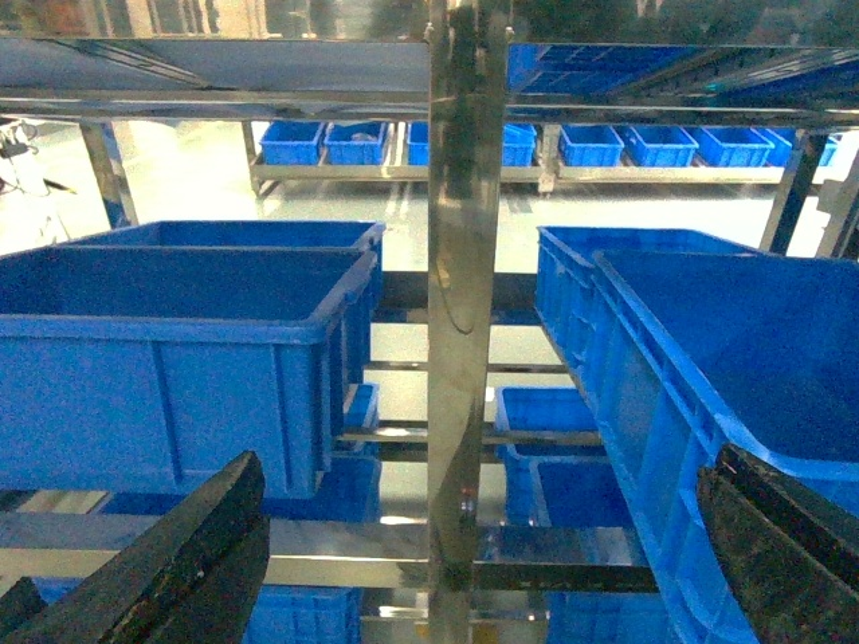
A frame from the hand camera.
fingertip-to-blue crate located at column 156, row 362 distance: 41.9 centimeters
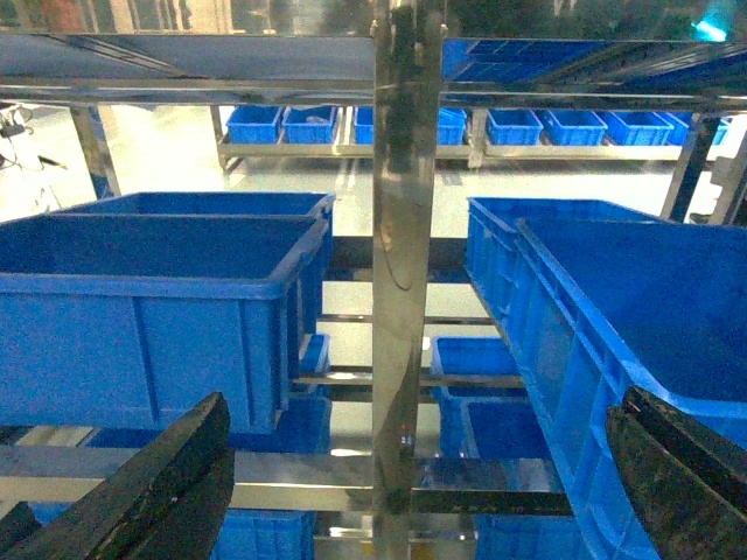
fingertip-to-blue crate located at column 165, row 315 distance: 40.4 centimeters
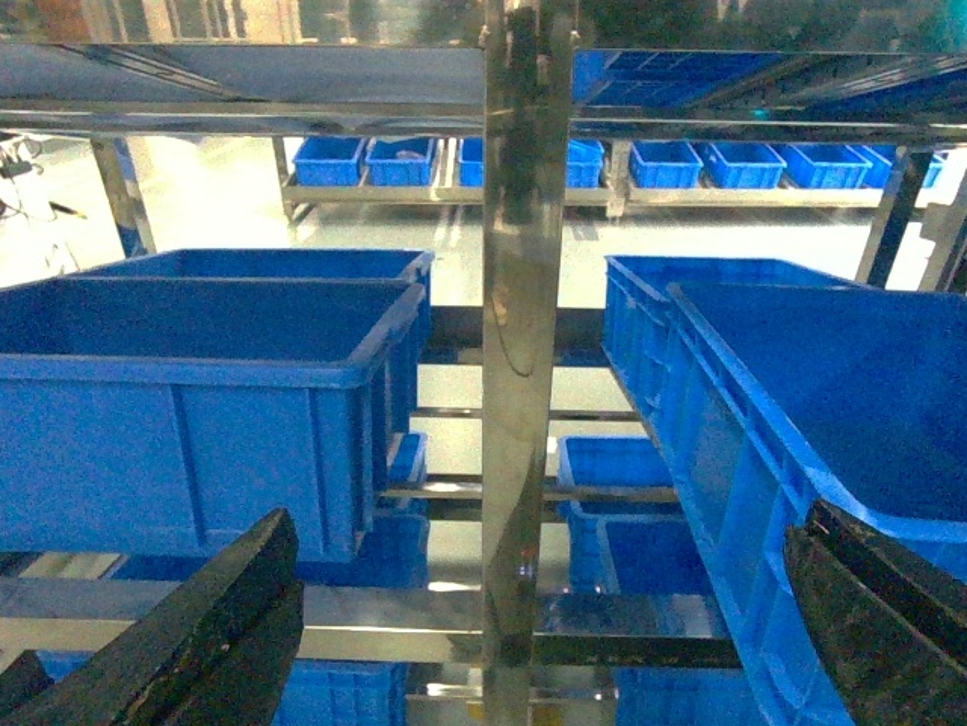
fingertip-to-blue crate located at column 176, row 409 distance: 41.8 centimeters
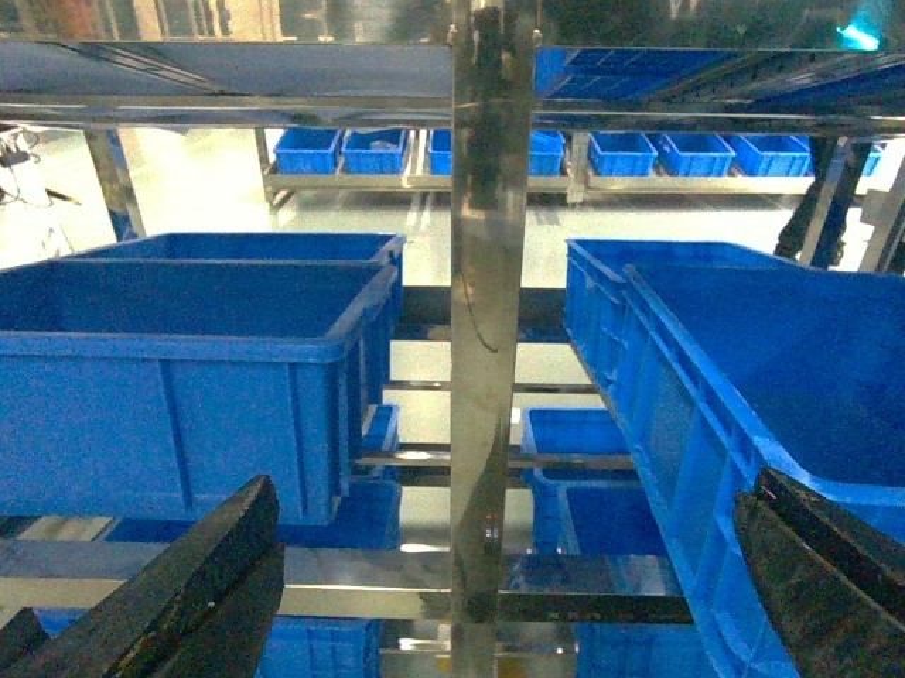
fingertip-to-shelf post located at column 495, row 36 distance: 21.9 centimeters
